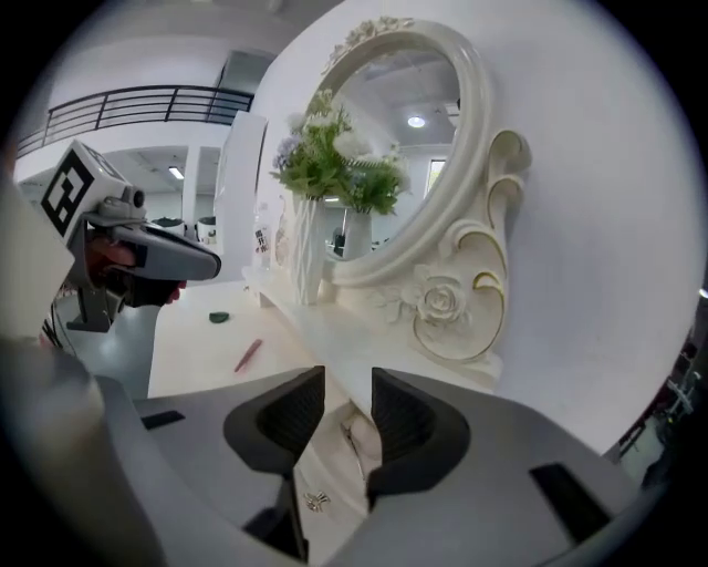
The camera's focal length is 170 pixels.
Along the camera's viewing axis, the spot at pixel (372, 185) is 33.5 centimetres out.
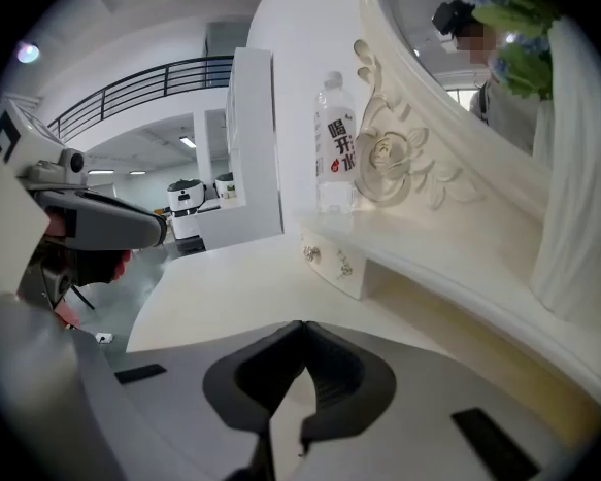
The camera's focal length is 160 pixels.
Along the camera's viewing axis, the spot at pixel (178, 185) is 176.0 centimetres out.
